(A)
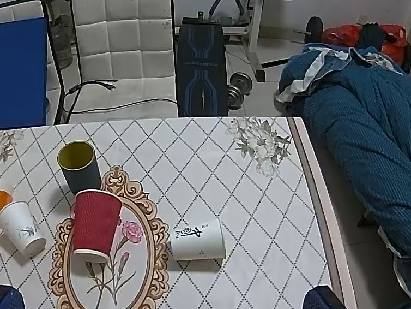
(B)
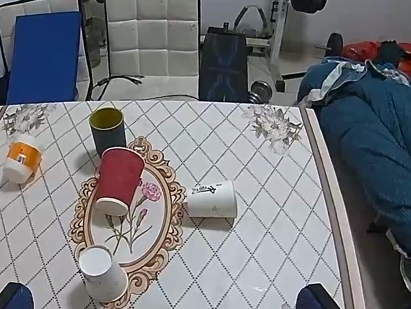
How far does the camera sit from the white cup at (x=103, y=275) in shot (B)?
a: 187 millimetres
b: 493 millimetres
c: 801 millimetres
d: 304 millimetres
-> b
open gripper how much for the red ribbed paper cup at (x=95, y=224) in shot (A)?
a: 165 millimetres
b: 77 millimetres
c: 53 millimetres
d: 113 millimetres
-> b
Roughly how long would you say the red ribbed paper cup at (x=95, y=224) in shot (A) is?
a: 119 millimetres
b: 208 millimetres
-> a
